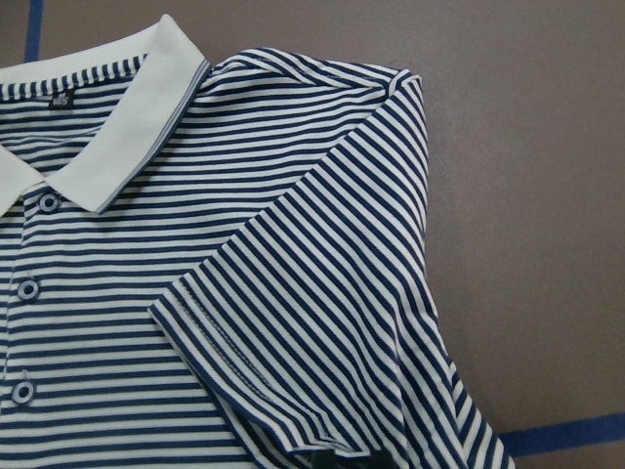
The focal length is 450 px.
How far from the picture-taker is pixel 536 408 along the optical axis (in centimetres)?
19.1

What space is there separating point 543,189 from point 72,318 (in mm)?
242

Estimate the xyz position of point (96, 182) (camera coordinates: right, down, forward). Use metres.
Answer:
(-0.118, -0.027, 0.244)

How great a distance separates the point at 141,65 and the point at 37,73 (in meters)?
0.07

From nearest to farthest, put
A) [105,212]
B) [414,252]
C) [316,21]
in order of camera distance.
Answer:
[414,252], [105,212], [316,21]

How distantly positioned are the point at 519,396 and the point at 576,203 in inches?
3.77

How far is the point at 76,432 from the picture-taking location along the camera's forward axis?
0.21m

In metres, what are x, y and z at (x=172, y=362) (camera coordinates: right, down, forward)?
(-0.067, 0.062, 0.214)

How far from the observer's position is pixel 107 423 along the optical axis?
0.683 ft

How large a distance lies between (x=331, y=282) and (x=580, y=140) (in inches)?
5.74

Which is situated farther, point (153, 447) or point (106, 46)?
point (106, 46)

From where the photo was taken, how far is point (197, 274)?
0.22 meters

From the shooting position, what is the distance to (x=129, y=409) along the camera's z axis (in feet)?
0.69

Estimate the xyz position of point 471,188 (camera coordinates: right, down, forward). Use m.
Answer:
(0.079, -0.023, 0.228)

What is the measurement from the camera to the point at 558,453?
0.18 meters

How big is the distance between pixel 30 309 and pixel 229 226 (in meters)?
0.11

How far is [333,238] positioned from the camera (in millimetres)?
217

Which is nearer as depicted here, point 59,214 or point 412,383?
point 412,383

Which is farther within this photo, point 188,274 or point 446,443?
point 188,274

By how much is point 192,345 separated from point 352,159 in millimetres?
119

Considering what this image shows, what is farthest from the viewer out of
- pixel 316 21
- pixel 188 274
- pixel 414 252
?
pixel 316 21

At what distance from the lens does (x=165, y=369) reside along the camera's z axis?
0.21 m

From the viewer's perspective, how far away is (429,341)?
7.53 inches
